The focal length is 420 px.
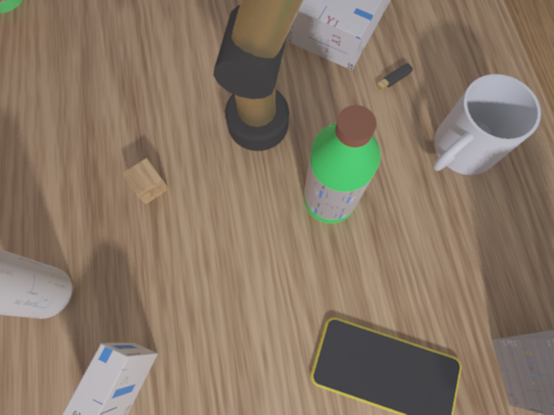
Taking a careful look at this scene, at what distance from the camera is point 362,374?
0.41 m

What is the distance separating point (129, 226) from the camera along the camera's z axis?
47.2 cm

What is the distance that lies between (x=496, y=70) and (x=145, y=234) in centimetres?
48.4

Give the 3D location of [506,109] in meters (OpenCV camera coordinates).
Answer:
(0.260, -0.110, 0.463)

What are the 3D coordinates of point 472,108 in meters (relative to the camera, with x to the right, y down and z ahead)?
(0.233, -0.118, 0.489)

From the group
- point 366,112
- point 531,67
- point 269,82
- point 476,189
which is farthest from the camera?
point 531,67

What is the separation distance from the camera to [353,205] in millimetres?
426

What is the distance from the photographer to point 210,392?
419mm

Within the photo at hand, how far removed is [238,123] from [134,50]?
0.623 feet

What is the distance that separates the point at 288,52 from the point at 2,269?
398 millimetres

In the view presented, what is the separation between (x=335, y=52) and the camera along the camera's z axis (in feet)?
1.70

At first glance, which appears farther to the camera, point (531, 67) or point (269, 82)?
point (531, 67)

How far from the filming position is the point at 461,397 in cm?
41.5

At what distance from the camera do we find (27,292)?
371 millimetres

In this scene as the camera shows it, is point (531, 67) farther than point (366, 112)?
Yes

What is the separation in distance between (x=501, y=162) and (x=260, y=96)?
0.31 metres

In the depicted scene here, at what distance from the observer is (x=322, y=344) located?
42.4 cm

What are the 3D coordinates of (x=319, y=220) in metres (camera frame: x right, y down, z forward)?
(0.048, 0.015, 0.471)

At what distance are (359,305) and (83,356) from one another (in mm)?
287

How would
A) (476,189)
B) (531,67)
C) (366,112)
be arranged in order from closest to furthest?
(366,112), (476,189), (531,67)

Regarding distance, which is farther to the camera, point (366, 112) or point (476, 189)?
point (476, 189)

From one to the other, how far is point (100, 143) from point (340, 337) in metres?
0.35

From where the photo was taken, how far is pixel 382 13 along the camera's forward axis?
55.8 cm
